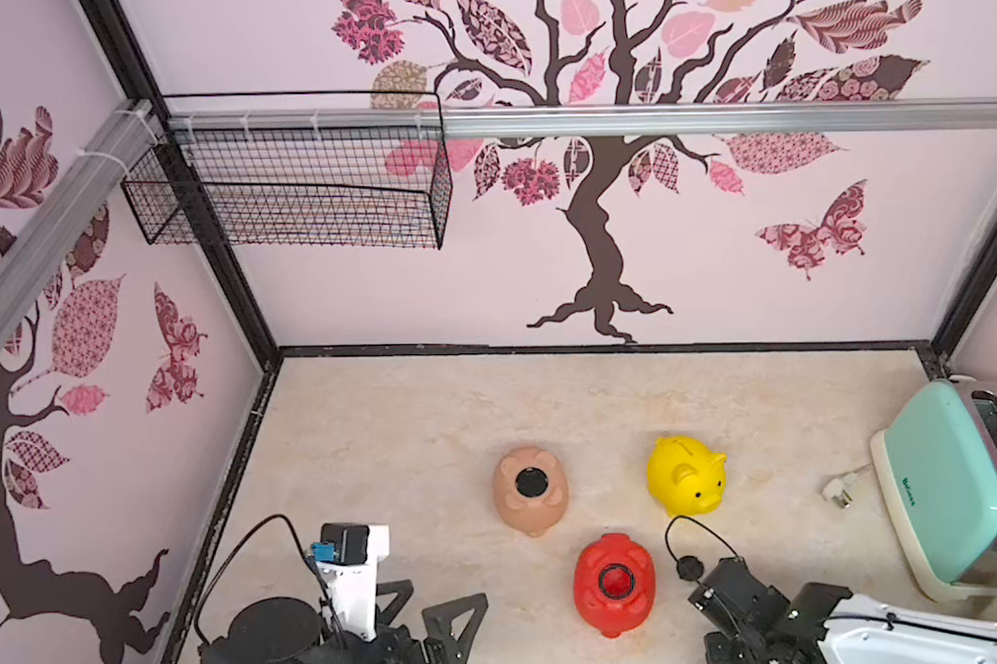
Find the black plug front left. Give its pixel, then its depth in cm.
(531, 482), 95.1 cm
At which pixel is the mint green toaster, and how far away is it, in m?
(980, 480), 0.851 m
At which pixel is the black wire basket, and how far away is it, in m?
(369, 191), 0.827 m
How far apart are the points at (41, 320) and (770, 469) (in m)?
0.93
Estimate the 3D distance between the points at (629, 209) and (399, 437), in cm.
50.3
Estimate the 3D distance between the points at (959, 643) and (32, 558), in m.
0.87
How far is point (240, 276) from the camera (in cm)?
112.5
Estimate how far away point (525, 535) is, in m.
0.98
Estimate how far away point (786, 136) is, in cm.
100.2
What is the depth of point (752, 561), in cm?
98.1
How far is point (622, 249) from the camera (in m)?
1.16
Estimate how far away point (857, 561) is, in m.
0.98
